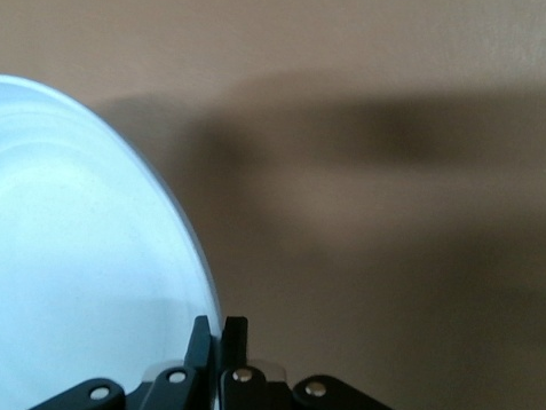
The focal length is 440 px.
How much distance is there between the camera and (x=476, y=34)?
169 millimetres

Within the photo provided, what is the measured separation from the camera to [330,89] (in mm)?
201

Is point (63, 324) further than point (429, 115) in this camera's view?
Yes

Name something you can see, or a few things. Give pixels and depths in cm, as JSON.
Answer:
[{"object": "blue plate", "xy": [30, 258], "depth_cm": 20.5}]

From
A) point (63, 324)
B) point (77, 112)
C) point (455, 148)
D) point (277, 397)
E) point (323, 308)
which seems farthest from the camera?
point (323, 308)

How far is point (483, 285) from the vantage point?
191 millimetres

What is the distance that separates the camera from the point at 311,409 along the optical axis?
0.106 meters

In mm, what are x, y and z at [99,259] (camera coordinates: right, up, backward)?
(-77, -24, -192)

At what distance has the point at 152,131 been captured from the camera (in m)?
0.255

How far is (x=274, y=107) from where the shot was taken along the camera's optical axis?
21.6 cm

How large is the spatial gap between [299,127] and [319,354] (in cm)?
11.7

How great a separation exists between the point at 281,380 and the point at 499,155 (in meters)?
0.121

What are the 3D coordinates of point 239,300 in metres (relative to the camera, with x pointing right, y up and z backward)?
(-0.019, -0.053, -0.250)

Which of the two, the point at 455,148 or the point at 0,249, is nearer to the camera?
the point at 455,148

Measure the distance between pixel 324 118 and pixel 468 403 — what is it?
14.4 cm

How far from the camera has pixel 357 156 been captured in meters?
0.203

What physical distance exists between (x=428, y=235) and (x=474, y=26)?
86mm

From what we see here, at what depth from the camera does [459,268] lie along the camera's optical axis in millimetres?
194
